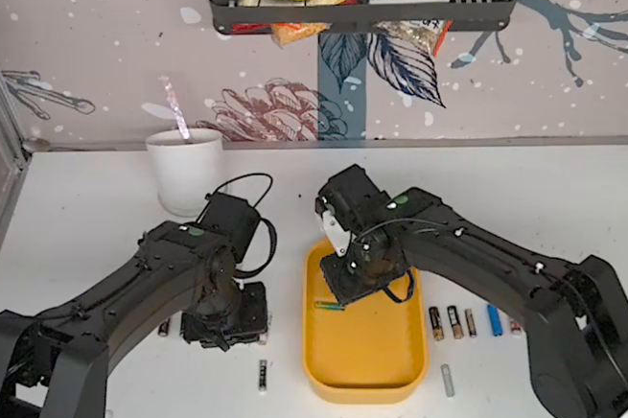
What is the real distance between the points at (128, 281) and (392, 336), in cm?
49.2
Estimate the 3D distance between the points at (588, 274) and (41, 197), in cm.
90.9
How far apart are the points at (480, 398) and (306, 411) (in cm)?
23.4
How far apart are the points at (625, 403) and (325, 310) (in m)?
0.476
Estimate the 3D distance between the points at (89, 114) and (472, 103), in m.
0.682
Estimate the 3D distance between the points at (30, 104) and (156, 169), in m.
0.325
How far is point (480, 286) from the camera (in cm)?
66.6
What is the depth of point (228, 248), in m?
0.714
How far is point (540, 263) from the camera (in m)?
0.623
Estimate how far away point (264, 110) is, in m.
1.242
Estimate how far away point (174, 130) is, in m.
1.114
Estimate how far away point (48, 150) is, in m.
1.264
